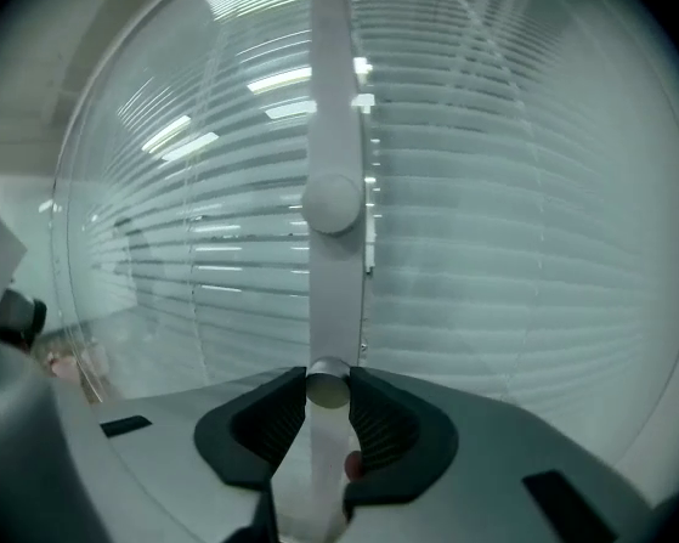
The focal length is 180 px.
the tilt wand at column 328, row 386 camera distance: 97 millimeters
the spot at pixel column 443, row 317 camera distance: 120 millimeters
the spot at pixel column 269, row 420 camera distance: 65 millimeters
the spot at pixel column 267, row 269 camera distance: 141 millimeters
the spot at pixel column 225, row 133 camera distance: 133 millimeters
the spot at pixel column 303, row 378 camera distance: 94 millimeters
